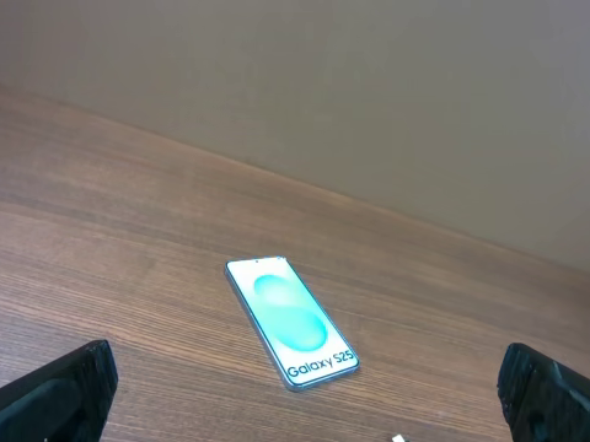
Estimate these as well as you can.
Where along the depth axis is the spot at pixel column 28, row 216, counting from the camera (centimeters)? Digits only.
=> 36.8
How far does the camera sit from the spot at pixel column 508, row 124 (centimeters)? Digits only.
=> 56.5
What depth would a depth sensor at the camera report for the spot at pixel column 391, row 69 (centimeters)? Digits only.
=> 54.1
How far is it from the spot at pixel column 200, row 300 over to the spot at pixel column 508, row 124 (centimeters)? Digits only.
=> 49.5
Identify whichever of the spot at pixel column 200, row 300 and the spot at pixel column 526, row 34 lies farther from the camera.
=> spot at pixel column 526, row 34
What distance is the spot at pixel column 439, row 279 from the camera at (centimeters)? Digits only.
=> 50.0
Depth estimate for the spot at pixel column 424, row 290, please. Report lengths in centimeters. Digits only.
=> 46.8
